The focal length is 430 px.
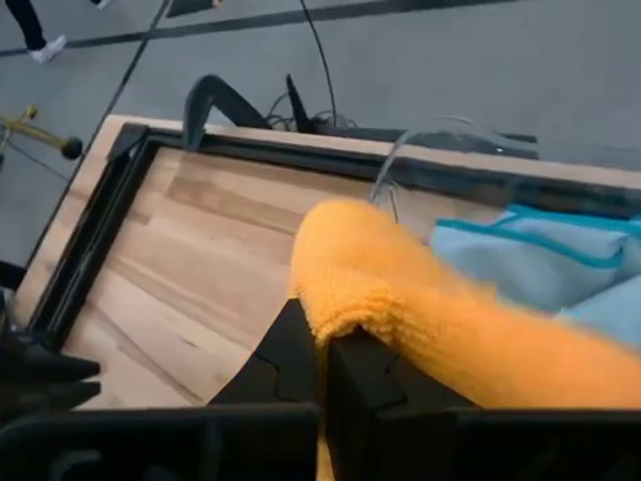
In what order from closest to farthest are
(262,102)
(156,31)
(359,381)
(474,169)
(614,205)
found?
1. (359,381)
2. (614,205)
3. (474,169)
4. (262,102)
5. (156,31)

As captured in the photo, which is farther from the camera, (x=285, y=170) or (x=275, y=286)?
(x=285, y=170)

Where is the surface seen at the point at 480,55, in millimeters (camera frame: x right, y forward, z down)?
(485, 1375, -567)

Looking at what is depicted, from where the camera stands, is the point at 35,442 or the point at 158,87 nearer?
the point at 35,442

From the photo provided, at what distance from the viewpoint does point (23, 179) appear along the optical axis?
2733 mm

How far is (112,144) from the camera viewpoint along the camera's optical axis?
24.03 inches

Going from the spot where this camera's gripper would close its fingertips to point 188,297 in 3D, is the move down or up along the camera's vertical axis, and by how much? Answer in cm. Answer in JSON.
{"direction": "down", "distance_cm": 4.2}

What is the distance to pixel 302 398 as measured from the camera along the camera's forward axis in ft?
0.199

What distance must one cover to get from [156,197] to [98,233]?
9.8 cm

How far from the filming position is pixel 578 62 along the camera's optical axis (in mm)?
1227

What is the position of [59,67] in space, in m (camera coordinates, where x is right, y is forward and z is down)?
(-1.991, 3.103, -1.322)

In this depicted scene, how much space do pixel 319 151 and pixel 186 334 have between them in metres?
0.231

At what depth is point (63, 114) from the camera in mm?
2761

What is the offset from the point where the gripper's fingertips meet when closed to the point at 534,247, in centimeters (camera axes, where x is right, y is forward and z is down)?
(12.9, 16.5, -1.5)

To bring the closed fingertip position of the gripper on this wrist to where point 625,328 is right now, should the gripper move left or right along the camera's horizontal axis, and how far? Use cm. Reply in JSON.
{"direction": "right", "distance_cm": 15.0}

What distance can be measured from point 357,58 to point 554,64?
0.652 m

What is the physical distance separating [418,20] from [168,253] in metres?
1.406

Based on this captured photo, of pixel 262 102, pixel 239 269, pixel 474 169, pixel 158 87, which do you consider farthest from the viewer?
pixel 158 87

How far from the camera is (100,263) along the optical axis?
0.551 metres

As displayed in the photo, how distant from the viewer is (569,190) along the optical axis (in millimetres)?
306

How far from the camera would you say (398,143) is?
0.386m

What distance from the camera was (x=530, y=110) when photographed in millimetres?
1233

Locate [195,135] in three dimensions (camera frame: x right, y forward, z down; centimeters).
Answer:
(-14.9, 50.4, -12.5)

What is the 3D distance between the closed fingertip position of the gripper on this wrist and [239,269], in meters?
0.341

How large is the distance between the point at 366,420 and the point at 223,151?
47.3 centimetres

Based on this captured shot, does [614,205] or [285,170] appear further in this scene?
[285,170]

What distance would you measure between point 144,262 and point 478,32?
133.2cm
